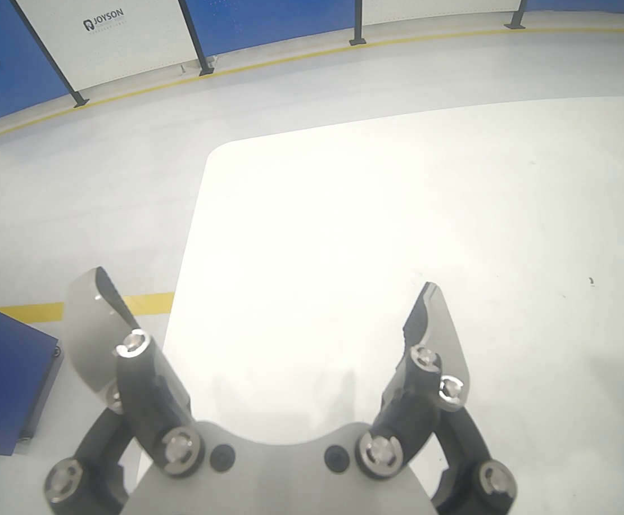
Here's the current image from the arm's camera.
the spot at [375, 40] depth estimate:
263 centimetres
sensor-to-spot at [36, 188] distance:
187 centimetres
camera-nearest of the spot at [326, 102] and the spot at [456, 470]:
the spot at [456, 470]
nearer to lens (the spot at [435, 76] / the spot at [255, 53]):
the spot at [435, 76]
the spot at [328, 333] depth estimate:
28 centimetres
straight-line distance the spot at [375, 40] to the spot at [328, 333]:
322 centimetres
